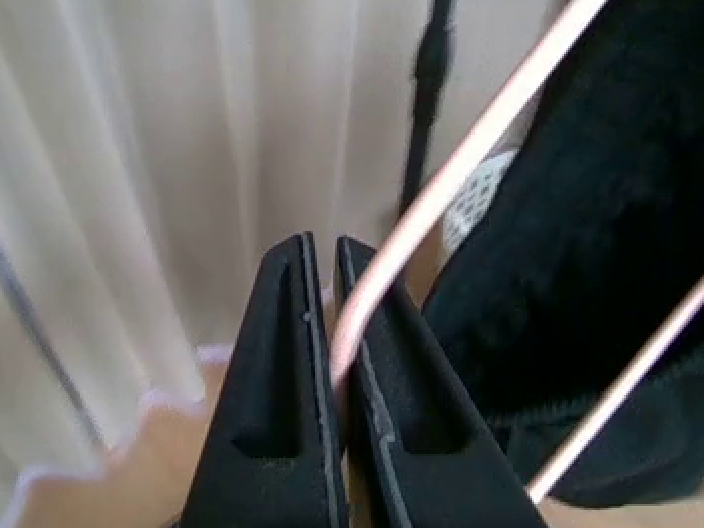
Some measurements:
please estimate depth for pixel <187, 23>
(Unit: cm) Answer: approx. 72.6 cm
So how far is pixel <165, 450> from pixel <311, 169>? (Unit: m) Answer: approx. 0.584 m
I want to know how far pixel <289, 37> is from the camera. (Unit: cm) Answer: approx. 84.2 cm
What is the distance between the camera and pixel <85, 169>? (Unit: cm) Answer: approx. 71.9 cm
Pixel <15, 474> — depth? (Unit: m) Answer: approx. 1.015 m
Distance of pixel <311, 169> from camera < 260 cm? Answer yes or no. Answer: yes
